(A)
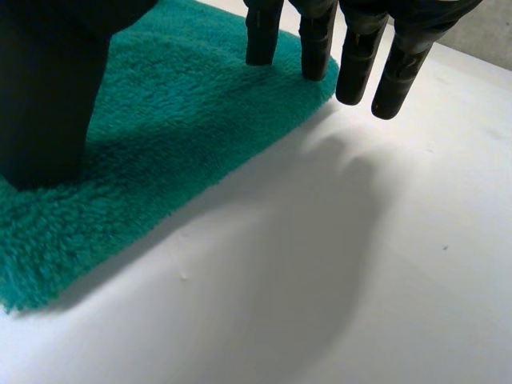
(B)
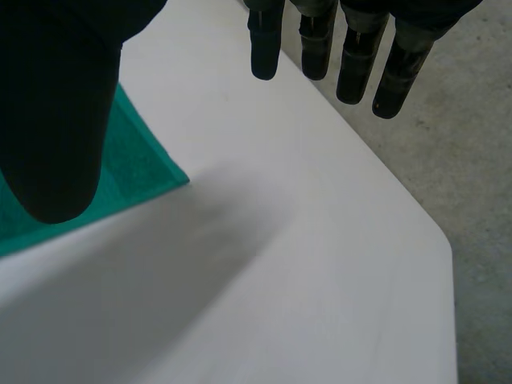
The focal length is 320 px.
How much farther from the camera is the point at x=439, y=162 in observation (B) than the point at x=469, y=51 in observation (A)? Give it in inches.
4.5 in.
